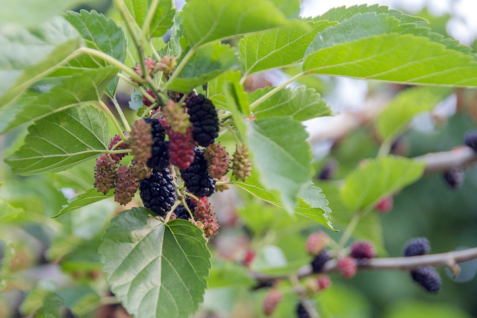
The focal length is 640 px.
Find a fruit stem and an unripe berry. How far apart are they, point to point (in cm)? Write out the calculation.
Fruit stem: pixel (112, 119), depth ≈ 29.0 cm
Unripe berry: pixel (141, 140), depth ≈ 27.7 cm
Difference in the image plane ≈ 1.8 cm
Depth difference = 29.0 - 27.7 = 1.3 cm
Total distance = √(difference in the image plane² + depth difference²) = √(1.8² + 1.3²) = 2.2 cm
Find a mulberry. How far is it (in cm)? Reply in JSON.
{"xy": [157, 146], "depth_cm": 28.1}
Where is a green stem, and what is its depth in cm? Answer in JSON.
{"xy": [113, 62], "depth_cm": 26.9}
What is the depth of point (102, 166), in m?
0.303
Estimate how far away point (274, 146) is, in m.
0.256
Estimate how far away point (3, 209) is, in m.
0.324
